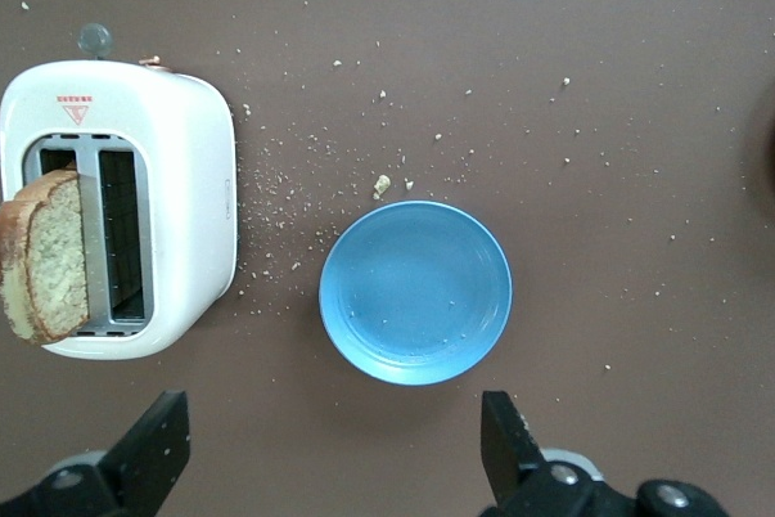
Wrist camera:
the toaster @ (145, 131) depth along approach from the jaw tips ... 19.0 cm
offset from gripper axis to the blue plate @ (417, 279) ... 6.2 cm right, then 4.0 cm down
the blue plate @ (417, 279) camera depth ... 53.0 cm
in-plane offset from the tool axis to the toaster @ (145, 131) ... 14.5 cm left, then 10.3 cm up
